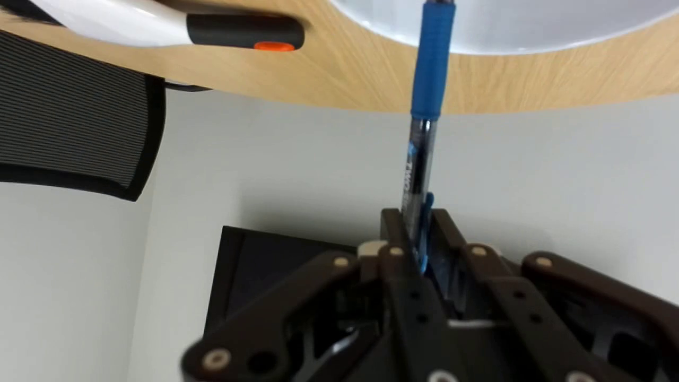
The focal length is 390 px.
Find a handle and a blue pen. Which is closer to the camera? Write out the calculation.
Handle: pixel (241, 31), depth ≈ 34.5 cm
Blue pen: pixel (432, 29), depth ≈ 13.0 cm
Compare the depths: 13.0 < 34.5
Answer: blue pen
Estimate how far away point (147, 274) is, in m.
1.664
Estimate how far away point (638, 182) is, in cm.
108.2
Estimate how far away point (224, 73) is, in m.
0.564
